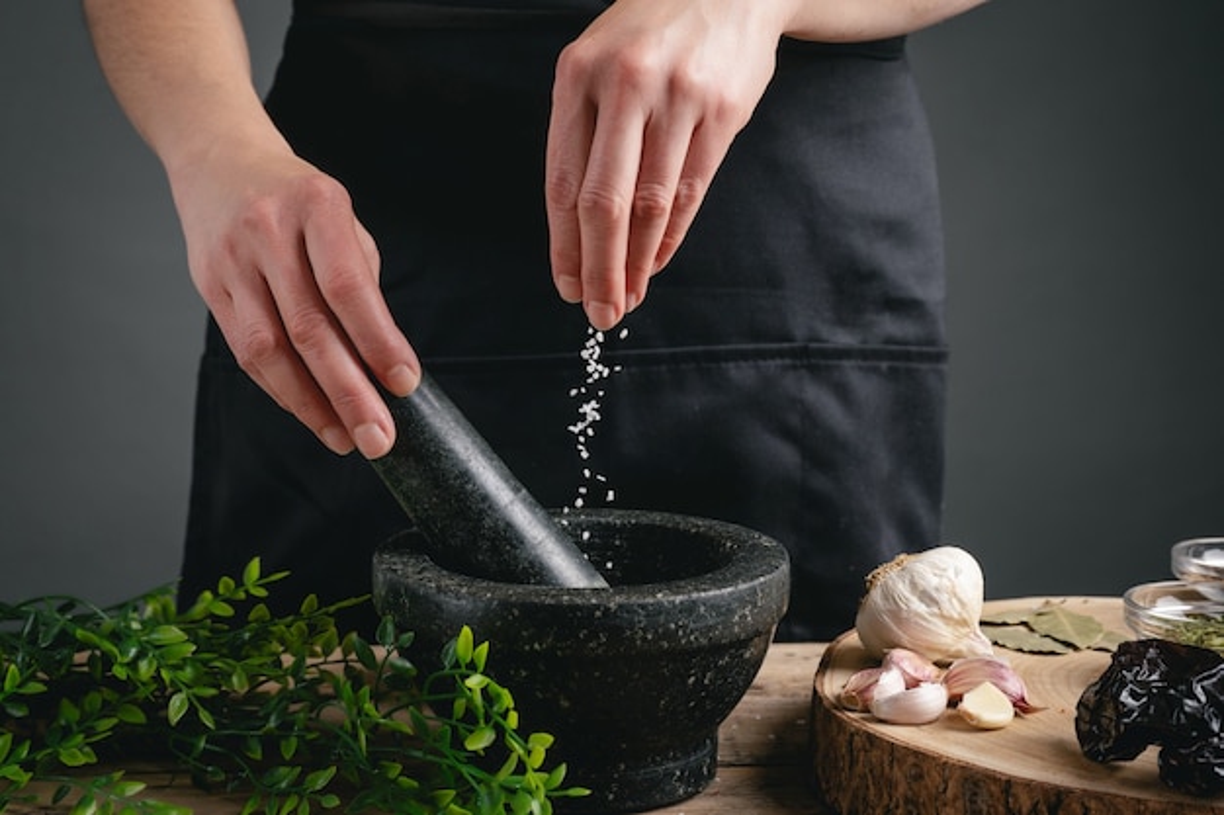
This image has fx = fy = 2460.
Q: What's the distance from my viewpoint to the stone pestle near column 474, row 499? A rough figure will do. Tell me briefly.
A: Roughly 104 cm from the viewpoint.
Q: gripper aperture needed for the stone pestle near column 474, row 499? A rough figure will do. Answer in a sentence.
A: I'd estimate 5 cm.
